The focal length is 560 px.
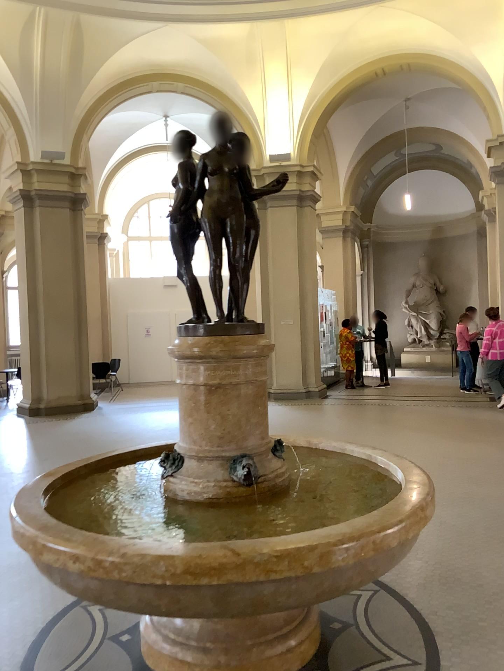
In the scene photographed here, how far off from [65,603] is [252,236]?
2294 millimetres

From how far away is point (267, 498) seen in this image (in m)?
2.59

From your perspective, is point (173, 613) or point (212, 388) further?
point (212, 388)

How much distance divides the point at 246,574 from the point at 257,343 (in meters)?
1.09

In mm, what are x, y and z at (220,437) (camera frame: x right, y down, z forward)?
(-150, 481, 2576)

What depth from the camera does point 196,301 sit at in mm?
2674

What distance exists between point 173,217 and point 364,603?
221 centimetres

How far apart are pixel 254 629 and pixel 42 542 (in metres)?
1.04

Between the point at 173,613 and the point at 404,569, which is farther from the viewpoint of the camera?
the point at 404,569

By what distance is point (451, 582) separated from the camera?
3.23 metres

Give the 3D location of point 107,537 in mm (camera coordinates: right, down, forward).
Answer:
(-513, 720, 1971)

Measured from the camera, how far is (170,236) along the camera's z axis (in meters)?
2.66

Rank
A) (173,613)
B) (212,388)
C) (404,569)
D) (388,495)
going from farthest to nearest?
1. (404,569)
2. (212,388)
3. (388,495)
4. (173,613)

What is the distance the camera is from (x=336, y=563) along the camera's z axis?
76.0 inches

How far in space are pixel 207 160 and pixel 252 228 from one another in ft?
1.29

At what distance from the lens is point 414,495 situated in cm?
232

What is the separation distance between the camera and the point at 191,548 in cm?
187

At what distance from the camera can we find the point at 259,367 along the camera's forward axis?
2656 millimetres

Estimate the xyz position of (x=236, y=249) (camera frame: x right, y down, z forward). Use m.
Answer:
(-0.08, -0.40, 2.64)

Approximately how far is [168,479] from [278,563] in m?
0.90

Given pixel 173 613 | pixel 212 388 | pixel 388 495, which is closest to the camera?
pixel 173 613

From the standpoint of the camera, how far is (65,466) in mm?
3006

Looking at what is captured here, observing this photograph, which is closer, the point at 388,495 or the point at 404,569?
the point at 388,495
